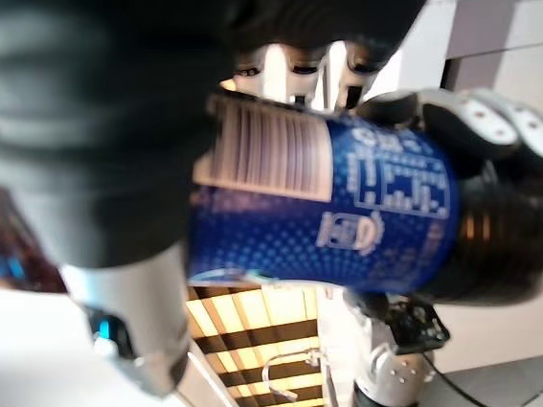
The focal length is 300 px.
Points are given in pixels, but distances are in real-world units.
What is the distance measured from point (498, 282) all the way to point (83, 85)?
0.446 feet

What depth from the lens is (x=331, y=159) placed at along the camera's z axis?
0.097 metres

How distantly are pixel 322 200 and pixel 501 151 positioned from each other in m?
0.063

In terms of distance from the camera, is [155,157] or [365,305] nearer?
[155,157]

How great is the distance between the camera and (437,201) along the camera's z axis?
0.103 meters

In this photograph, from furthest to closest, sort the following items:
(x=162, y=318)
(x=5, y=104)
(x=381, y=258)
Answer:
(x=381, y=258), (x=162, y=318), (x=5, y=104)

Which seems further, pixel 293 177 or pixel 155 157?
pixel 293 177

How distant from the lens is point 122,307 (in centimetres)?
6.9

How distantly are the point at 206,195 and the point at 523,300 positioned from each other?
0.410 ft

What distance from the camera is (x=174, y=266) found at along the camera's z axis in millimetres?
72

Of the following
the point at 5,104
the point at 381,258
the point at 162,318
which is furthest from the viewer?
the point at 381,258

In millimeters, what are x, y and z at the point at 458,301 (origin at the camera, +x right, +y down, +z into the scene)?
(72, 38, 120)

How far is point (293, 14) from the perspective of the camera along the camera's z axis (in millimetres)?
71

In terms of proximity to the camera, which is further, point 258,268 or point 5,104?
point 258,268

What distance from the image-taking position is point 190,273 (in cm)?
9.5

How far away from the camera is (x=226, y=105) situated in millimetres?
96

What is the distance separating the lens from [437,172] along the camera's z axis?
10.6 centimetres

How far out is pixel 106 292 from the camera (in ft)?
0.217

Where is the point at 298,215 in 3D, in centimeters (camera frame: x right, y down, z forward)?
(0.8, 0.4, 9.4)

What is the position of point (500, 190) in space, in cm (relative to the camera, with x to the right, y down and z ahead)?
(7.8, -0.4, 10.9)

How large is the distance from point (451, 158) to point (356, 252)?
4.9cm

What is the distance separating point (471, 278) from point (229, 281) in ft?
0.282
